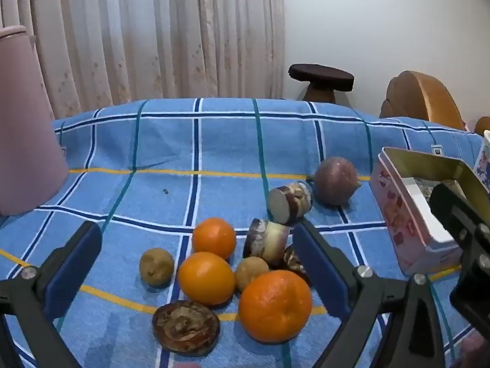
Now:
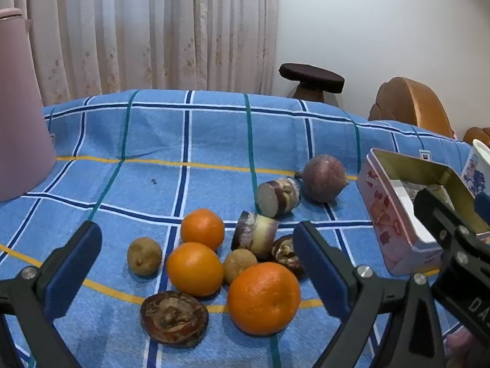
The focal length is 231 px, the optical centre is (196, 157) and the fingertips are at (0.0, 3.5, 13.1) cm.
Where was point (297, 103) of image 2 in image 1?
[306, 105]
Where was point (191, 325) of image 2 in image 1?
[202, 333]
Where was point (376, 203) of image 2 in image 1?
[390, 203]
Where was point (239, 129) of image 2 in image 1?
[249, 135]
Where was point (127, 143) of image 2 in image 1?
[138, 154]
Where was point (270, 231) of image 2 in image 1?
[281, 238]
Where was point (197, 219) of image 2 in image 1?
[208, 228]
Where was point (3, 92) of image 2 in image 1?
[12, 109]
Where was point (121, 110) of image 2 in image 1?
[130, 121]
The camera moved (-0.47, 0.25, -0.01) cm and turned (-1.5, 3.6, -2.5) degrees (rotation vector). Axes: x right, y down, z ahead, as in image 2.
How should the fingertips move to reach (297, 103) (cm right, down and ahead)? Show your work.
In image 1: (306, 105)
Lens distortion: too large to triangulate
Estimated depth: about 28.8 cm
Right of the camera: about 13.9 cm
Down from the camera: about -7.4 cm
Offset = (right, down, depth) - fingertips = (13.9, -7.4, 28.8) - (0.0, 3.5, 13.1) = (13.9, -10.9, 15.7) cm
If I closed now, would that point be between the fingertips? no
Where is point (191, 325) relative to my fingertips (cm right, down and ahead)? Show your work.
In image 1: (202, 333)
Lens distortion: too large to triangulate
Estimated depth: about 10.8 cm
Right of the camera: about -0.3 cm
Down from the camera: about 9.7 cm
Offset = (right, down, depth) - fingertips = (-0.3, 9.7, 10.8) - (0.0, 3.5, 13.1) = (-0.3, 6.2, -2.3) cm
If I closed now, would that point be between the fingertips? no
